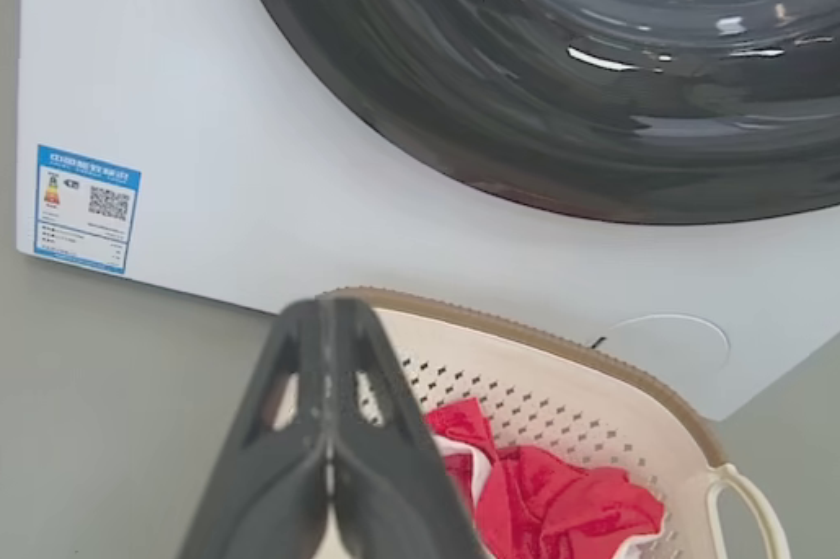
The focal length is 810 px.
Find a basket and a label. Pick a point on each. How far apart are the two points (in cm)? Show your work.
Basket: pixel (570, 401), depth ≈ 56.8 cm
Label: pixel (84, 184), depth ≈ 57.0 cm
Difference in the image plane ≈ 37.5 cm
Depth difference = 57.0 − 56.8 = 0.2 cm
Total distance = √(difference in the image plane² + depth difference²) = √(37.5² + 0.2²) = 37.5 cm
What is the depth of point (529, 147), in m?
0.471
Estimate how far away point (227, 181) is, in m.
0.551
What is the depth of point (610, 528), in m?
0.521
